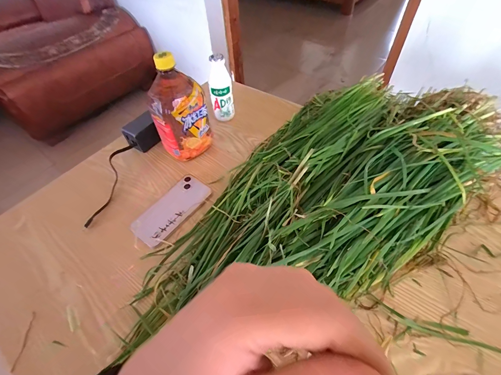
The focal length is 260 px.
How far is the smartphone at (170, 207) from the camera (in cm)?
46.5
